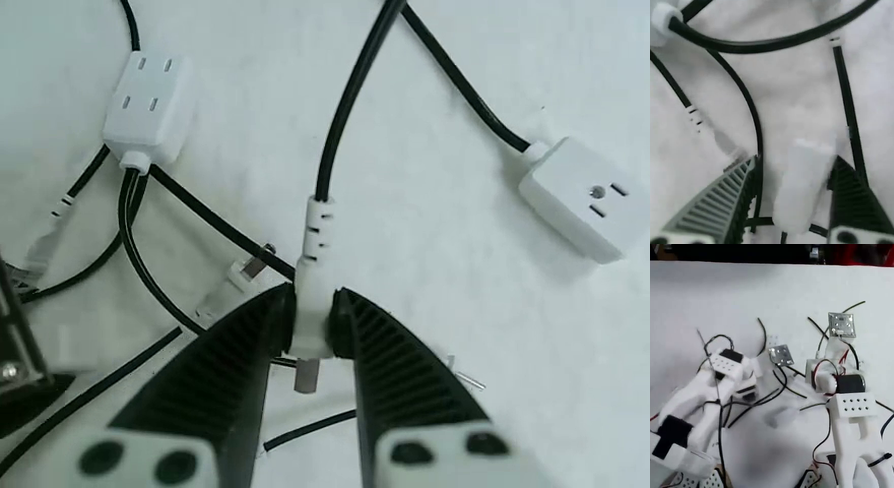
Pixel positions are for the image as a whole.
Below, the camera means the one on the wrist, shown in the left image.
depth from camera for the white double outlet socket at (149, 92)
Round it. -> Relative to the camera, the white double outlet socket at (149, 92) sits at a depth of 20 cm.
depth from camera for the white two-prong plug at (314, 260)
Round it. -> Relative to the camera, the white two-prong plug at (314, 260) sits at a depth of 13 cm.
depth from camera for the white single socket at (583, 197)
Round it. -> Relative to the camera, the white single socket at (583, 197) sits at a depth of 18 cm.
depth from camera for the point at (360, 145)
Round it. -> Relative to the camera, the point at (360, 145) sits at a depth of 21 cm.
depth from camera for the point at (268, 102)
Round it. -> Relative to the camera, the point at (268, 102) sits at a depth of 21 cm.
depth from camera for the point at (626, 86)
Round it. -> Relative to the camera, the point at (626, 86) sits at a depth of 20 cm.
